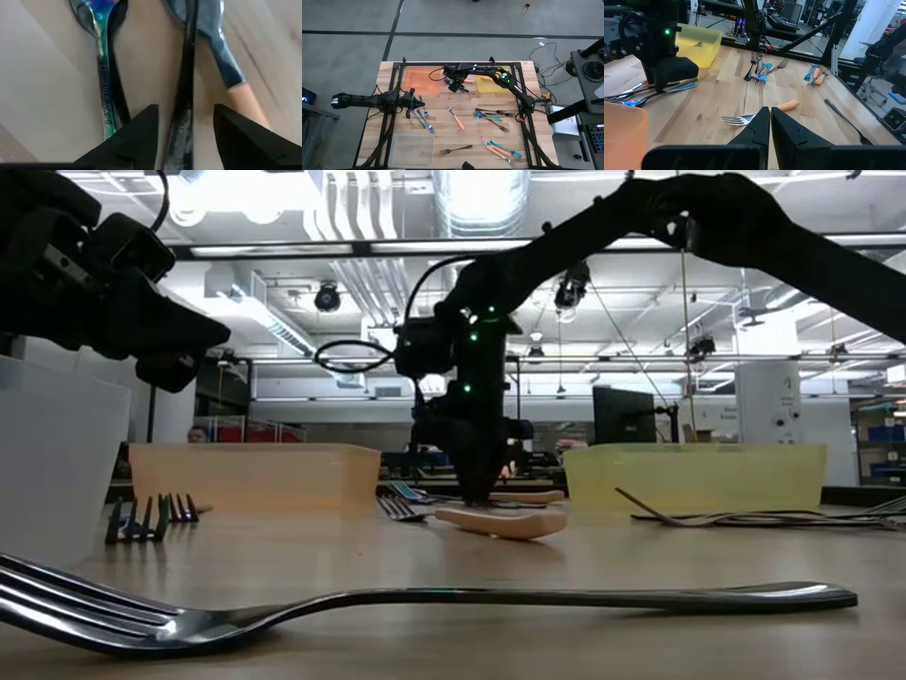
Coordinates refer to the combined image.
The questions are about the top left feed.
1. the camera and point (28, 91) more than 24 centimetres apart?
no
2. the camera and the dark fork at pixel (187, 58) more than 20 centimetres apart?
no
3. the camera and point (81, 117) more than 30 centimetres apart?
no
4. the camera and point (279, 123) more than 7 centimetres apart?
yes
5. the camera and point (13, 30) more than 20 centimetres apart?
no
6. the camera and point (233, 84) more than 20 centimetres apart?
no
